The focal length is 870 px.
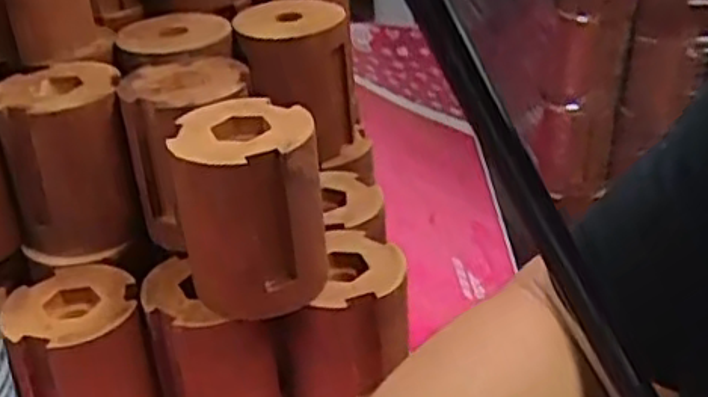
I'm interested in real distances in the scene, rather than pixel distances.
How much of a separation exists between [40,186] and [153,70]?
10.1 centimetres

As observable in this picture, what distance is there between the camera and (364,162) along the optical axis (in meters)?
0.642

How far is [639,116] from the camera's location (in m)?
0.909

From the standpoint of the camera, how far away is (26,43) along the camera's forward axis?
600 millimetres

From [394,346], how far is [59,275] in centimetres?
21.2

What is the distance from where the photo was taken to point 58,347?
478 mm

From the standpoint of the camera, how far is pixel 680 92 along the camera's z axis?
89.9cm

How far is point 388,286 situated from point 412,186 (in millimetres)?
455

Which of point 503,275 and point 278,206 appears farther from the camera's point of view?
point 503,275

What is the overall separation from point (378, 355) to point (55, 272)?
20.8cm

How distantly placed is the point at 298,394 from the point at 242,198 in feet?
0.535

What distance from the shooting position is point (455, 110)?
117.1 cm

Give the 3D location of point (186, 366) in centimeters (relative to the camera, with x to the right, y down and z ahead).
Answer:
(-9.6, 9.6, 49.7)

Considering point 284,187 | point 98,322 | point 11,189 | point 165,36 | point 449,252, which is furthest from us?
point 449,252

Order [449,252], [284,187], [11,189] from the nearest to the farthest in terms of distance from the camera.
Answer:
[284,187] < [11,189] < [449,252]

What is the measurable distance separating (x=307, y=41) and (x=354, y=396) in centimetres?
23.5

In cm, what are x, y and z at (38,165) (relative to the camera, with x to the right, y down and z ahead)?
(-19.3, -2.0, 53.3)

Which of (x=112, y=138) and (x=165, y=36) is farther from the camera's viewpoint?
(x=165, y=36)

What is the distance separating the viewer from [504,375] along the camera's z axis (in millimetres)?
314

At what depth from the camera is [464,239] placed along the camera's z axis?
2.908 ft

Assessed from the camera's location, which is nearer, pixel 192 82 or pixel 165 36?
pixel 192 82

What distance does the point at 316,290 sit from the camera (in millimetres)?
491

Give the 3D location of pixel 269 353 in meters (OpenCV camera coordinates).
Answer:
(-0.049, 0.090, 0.504)
